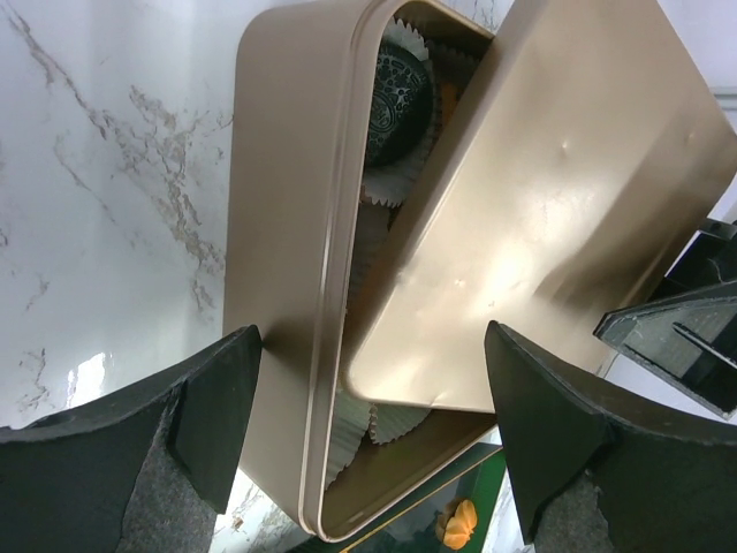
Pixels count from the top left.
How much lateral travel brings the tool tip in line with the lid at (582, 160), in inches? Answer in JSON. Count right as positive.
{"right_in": 3.3}
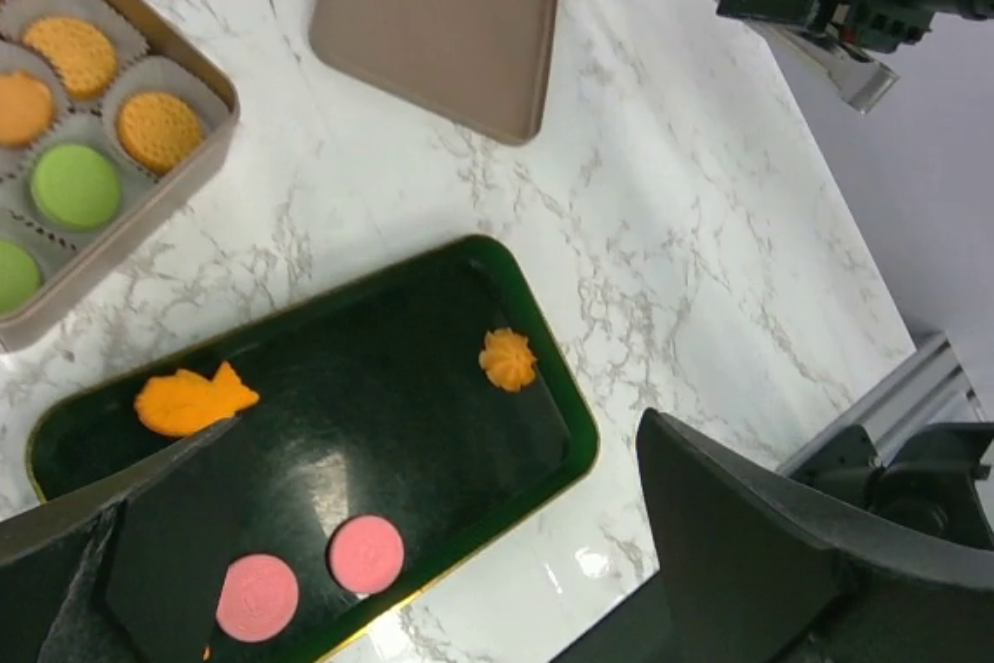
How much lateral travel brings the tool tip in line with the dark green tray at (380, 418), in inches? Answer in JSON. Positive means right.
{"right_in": -1.5}
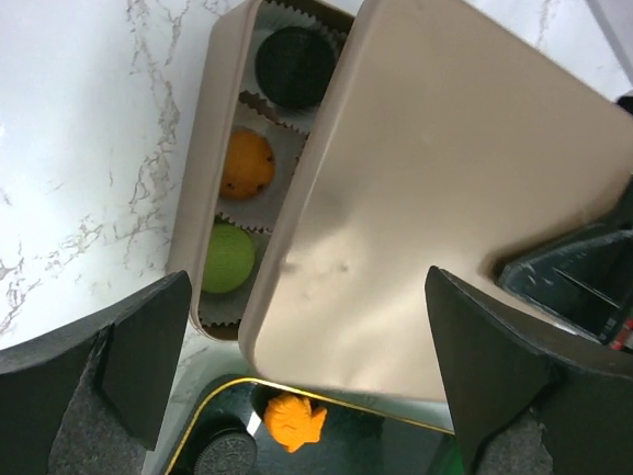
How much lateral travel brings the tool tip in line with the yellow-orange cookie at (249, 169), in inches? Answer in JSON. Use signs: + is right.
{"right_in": -1.4}
